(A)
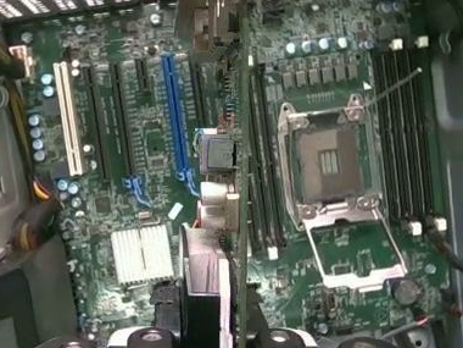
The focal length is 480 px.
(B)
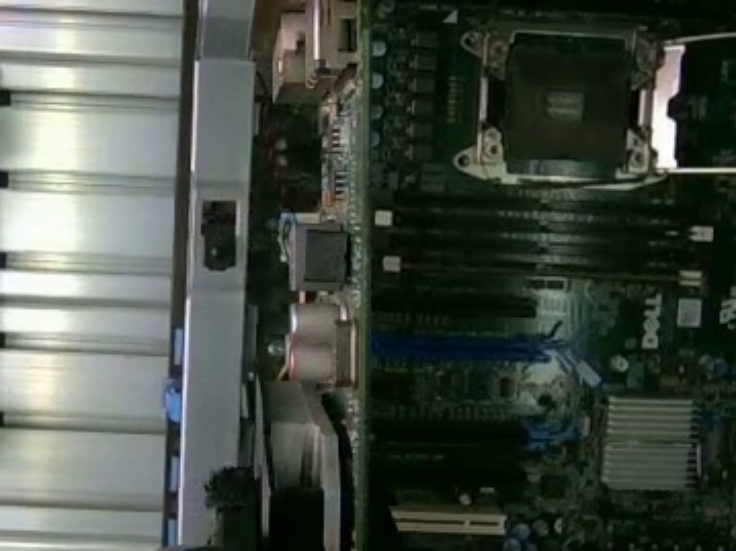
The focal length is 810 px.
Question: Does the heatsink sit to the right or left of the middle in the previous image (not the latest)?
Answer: Left

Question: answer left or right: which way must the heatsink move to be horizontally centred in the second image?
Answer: Left

